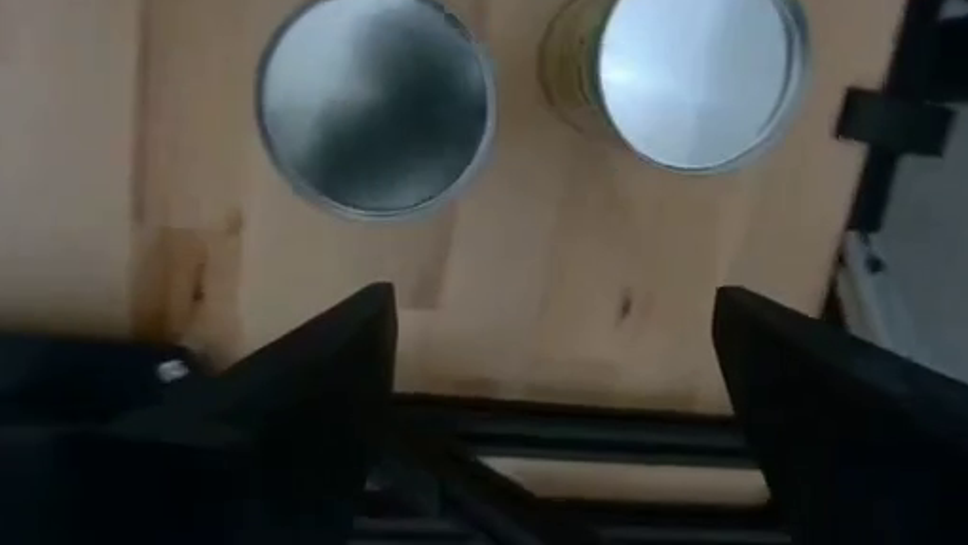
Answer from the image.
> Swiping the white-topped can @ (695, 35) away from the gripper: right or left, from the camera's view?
Right
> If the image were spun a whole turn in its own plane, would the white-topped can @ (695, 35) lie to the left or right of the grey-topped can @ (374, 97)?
Right
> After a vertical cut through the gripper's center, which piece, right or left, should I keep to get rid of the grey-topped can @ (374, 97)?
Right
